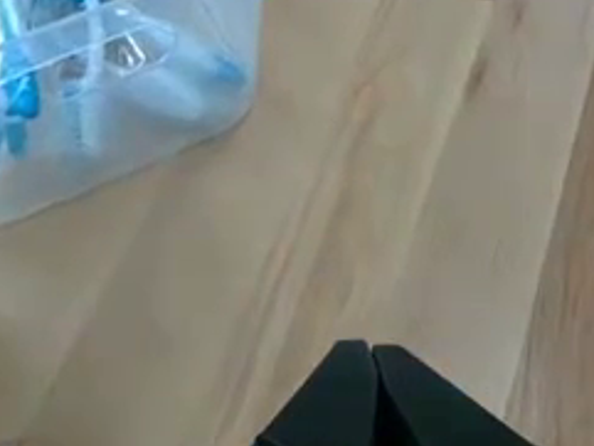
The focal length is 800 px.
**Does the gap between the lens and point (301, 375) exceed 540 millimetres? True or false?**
False.

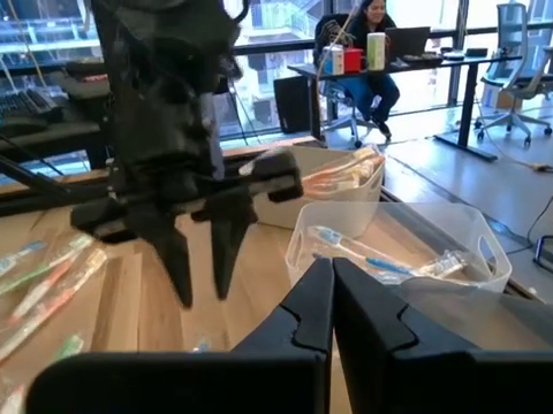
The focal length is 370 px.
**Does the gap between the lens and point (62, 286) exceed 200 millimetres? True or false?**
True.

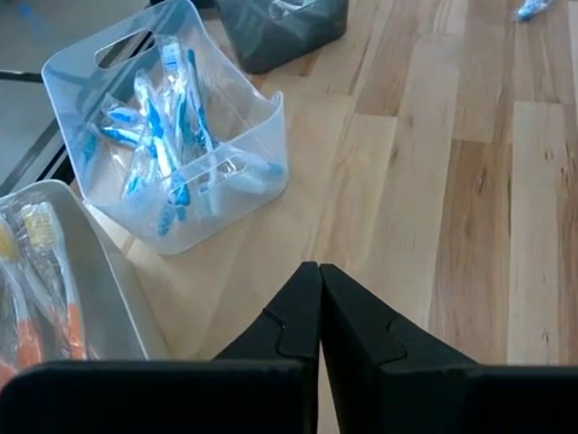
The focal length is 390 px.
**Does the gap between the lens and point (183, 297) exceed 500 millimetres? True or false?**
False.

